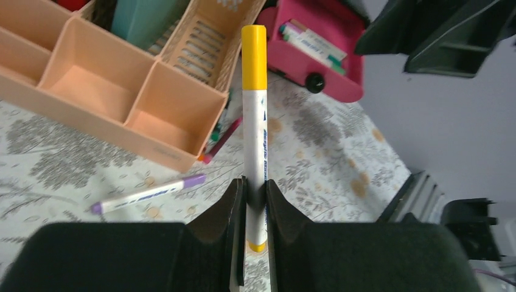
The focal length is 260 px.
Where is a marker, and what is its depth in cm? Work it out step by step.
Pixel: (118, 202)
Edge pixels: (91, 210), (205, 176)
Span in pixels = √((205 − 91)² + (210 − 176)²) = 119 px
Real span ≈ 12.3 cm
Depth = focal length × real span / span in pixels = 260 × 12.3 / 119 = 26.9 cm
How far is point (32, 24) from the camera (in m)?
0.252
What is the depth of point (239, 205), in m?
0.102
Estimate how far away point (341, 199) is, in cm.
45.5
